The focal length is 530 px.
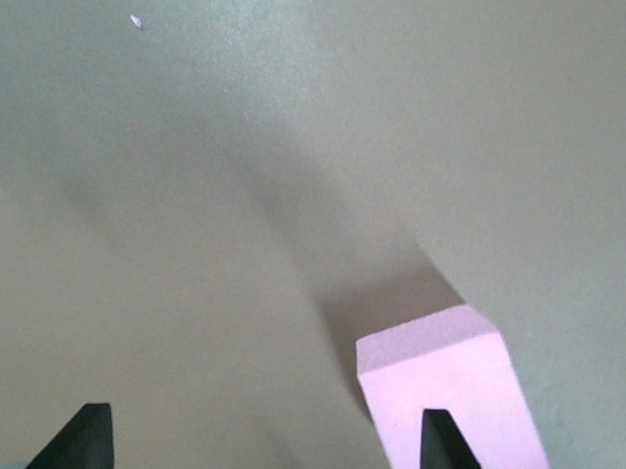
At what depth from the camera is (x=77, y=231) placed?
27.9 cm

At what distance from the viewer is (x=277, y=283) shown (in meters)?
0.275

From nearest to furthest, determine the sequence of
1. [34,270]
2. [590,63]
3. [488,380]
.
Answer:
[488,380], [590,63], [34,270]

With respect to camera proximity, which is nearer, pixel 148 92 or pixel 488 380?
pixel 488 380

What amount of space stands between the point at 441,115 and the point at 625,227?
107 mm

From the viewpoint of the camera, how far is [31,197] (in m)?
0.279

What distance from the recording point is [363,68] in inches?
10.48

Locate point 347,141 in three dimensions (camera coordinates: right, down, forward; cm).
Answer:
(1.7, -4.7, 26.9)

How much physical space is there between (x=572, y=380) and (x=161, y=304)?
0.217 meters

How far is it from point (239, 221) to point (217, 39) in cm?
9.4

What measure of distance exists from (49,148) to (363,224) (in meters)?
0.172

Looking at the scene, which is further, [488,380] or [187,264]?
[187,264]

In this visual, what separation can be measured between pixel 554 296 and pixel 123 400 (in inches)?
9.21

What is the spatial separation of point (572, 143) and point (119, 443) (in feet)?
0.937

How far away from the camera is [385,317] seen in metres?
0.273

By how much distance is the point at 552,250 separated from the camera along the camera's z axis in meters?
0.267

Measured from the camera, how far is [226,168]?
0.273m

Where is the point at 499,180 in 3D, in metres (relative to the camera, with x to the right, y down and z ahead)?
(0.094, -0.027, 0.266)

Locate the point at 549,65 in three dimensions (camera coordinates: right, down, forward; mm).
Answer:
(117, -84, 261)

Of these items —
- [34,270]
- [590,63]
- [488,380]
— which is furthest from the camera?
[34,270]

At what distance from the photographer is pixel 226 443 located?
0.281 m

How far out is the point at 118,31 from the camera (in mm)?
271
